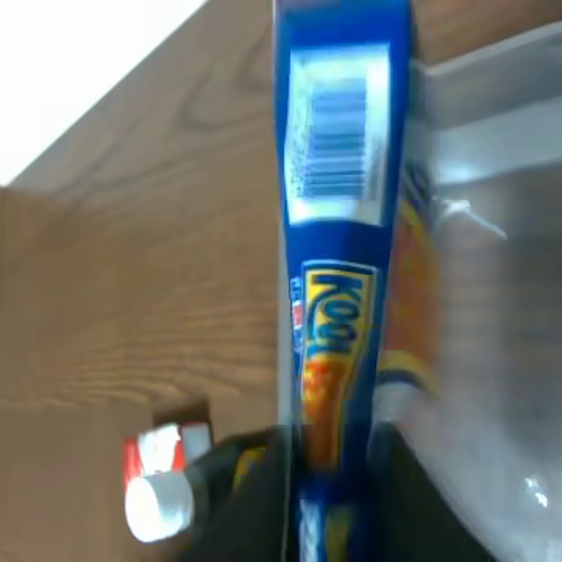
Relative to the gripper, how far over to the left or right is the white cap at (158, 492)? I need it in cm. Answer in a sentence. The lateral shift required before the jaws line up with the white cap at (158, 492) is 8.6 centimeters left.
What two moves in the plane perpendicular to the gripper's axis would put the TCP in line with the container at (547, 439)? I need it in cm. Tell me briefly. It's 9.5 centimeters right and 9.0 centimeters down.
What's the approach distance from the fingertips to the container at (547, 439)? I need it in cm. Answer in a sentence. Only counting the approach direction, the container at (547, 439) is forward of the fingertip plane by 10.7 centimeters.
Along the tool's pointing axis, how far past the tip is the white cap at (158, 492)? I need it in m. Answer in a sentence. The remaining forward travel before the fingers are even with the white cap at (158, 492) is 0.106 meters.
